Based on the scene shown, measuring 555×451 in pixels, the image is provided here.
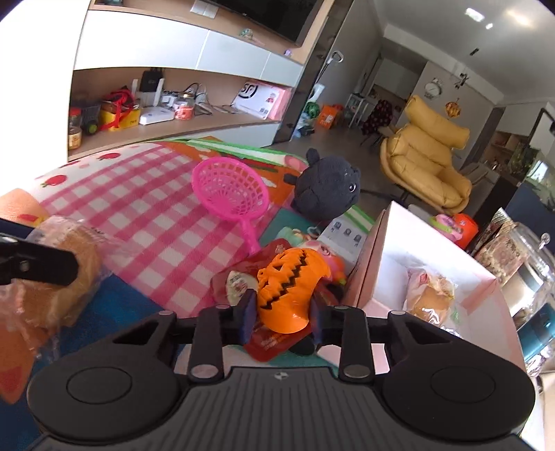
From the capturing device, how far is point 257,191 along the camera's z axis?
0.267 m

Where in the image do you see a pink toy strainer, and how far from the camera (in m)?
[230, 191], 0.255 m

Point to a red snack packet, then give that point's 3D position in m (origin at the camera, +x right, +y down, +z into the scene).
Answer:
[239,281], at (-0.030, 0.034, 0.184)

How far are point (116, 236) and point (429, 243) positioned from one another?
1.099ft

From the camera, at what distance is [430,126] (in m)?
1.808

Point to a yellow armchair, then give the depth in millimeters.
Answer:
(426, 162), 1806 millimeters

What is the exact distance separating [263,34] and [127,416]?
1807mm

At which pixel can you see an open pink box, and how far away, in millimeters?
(433, 263), 291 millimeters

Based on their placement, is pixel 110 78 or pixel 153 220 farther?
pixel 110 78

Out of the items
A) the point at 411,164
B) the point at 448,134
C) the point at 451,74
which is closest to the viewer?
the point at 411,164

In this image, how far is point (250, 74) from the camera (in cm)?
127.5

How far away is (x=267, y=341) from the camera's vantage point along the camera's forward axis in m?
0.155

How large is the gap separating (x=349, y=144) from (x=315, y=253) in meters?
3.499

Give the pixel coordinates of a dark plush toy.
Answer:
(326, 194)

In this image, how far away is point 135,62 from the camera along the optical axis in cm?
65.3

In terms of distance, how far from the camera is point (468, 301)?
289mm

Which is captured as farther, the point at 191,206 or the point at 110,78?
the point at 110,78

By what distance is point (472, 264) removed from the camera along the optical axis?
269 mm

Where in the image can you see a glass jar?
(534, 271)

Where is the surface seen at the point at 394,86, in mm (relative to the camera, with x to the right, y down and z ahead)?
(2452, -3208, 4577)

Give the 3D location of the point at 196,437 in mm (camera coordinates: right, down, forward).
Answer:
(-16, 37, 35)

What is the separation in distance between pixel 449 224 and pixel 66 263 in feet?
3.046

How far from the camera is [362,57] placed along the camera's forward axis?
368.7 cm
